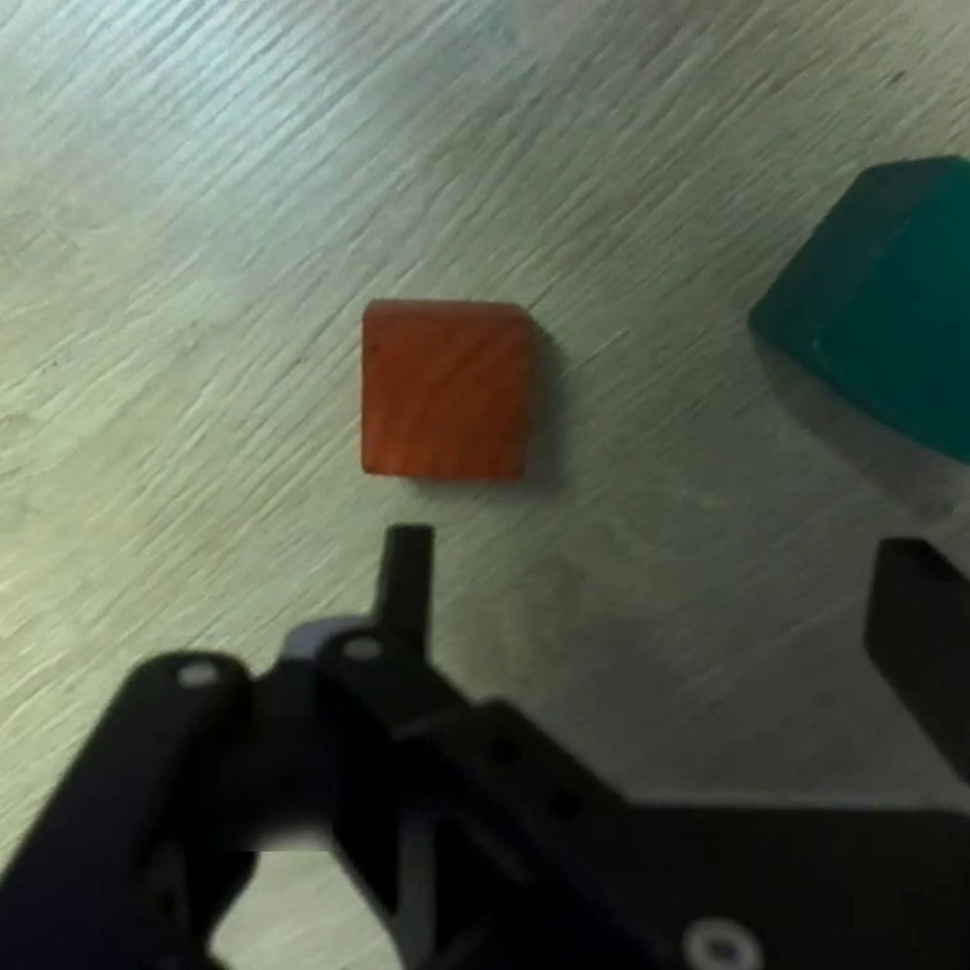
Side to side, the width of the orange block located at column 449, row 392 is about 1.6 inches.
The z-distance from the camera to the green block located at column 951, row 318 is 8.4 inches.
